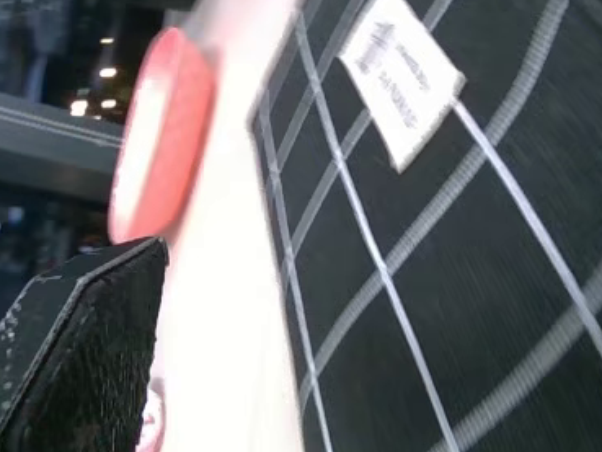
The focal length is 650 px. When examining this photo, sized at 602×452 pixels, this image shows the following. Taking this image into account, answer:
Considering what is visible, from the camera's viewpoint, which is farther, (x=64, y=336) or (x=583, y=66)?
(x=583, y=66)

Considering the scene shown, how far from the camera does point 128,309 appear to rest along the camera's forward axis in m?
0.086

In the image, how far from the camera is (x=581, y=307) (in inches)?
3.56

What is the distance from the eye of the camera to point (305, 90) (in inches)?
9.08

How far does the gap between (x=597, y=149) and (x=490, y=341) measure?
3.6 centimetres

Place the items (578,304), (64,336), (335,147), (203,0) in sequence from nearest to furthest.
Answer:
(64,336)
(578,304)
(335,147)
(203,0)

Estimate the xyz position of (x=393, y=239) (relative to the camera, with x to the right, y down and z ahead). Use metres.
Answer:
(0.022, 0.003, 0.149)

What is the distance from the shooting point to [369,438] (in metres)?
0.142

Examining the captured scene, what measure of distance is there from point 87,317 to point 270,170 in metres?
0.187

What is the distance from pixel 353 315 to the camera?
162 millimetres

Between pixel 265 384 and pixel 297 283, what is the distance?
0.212 ft

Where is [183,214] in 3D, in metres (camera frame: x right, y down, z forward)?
(-0.081, -0.008, 0.455)

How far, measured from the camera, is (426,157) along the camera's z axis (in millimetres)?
142

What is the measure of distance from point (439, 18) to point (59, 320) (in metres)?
0.114

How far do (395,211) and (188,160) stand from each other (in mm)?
291

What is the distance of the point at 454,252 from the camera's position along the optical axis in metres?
0.124

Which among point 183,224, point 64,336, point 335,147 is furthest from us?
point 183,224

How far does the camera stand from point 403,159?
152 millimetres

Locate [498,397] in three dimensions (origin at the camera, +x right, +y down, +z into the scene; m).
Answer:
(0.032, 0.028, 0.103)

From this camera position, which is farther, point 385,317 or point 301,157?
point 301,157

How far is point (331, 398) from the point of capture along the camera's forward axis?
0.165 m

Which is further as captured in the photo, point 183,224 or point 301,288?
point 183,224
